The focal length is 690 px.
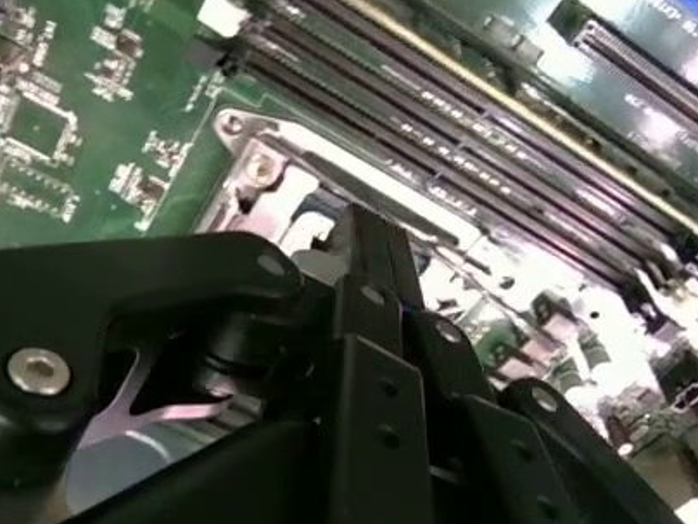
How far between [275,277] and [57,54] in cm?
10.1

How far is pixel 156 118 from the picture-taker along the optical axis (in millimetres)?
185

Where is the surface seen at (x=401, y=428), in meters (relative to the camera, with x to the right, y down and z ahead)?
(0.007, 0.021, 0.087)

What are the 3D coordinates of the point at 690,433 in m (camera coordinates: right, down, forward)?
(0.122, 0.061, 0.246)

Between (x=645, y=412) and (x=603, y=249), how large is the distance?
2.92 inches

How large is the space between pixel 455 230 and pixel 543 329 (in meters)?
0.04

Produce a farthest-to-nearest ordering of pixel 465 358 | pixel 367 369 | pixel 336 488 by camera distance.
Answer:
1. pixel 465 358
2. pixel 367 369
3. pixel 336 488

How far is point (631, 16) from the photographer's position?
0.558 feet

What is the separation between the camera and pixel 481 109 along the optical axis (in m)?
0.18

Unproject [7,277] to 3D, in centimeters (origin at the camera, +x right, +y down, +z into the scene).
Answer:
(-4.2, 0.2, 8.3)

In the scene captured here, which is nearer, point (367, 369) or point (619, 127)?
point (367, 369)

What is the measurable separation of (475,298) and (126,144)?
0.11m

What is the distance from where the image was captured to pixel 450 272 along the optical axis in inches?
8.07

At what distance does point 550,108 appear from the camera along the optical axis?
6.34 inches

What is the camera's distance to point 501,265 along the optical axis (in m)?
0.21

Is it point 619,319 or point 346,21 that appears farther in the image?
point 619,319

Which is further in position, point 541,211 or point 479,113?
point 541,211

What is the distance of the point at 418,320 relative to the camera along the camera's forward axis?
0.418ft

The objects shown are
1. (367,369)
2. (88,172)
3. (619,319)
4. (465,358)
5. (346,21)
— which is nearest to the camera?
(367,369)

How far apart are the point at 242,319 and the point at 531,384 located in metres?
0.06

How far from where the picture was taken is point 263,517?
2.87 inches

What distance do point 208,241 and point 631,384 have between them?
17.8 centimetres

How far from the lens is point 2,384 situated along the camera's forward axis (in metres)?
0.07
